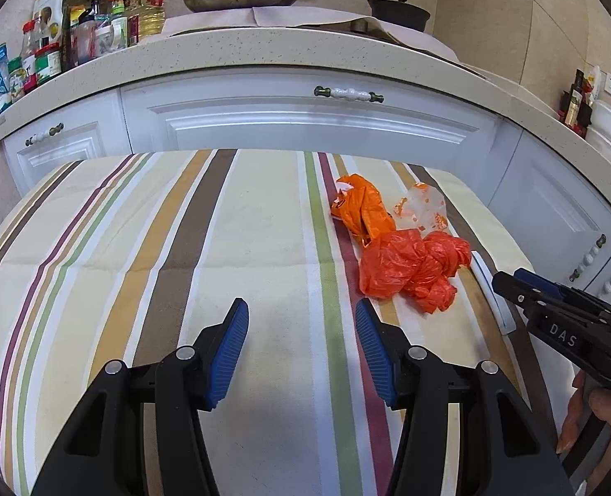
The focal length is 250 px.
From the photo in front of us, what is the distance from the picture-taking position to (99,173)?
28.2cm

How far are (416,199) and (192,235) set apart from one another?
8.54 inches

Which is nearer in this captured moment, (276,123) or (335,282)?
(335,282)

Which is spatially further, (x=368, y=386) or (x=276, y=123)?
(x=276, y=123)

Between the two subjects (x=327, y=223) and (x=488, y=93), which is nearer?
(x=327, y=223)

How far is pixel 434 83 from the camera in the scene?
0.34m

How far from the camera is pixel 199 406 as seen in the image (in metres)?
0.06

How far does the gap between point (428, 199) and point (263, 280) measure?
16.9 cm

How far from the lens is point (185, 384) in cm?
6.2

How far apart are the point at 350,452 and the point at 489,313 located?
159 mm

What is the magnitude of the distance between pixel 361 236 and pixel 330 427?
0.473ft

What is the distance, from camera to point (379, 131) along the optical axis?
42.7cm

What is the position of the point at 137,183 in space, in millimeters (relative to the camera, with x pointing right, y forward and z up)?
(-212, 265, 80)

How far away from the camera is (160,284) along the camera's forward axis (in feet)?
0.56

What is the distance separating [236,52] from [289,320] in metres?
0.36

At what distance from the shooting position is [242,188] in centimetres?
26.7

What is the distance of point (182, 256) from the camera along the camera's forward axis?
7.54 inches

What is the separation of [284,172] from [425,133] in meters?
0.34

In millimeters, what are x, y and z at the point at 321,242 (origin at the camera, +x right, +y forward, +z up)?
(14, 218, 4)

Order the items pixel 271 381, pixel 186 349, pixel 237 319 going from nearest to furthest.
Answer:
pixel 186 349
pixel 237 319
pixel 271 381

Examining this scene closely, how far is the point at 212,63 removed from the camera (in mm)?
282

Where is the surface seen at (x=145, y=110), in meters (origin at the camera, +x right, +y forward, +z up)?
(-0.269, 0.321, 0.230)

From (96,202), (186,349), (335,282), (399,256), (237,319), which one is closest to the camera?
(186,349)
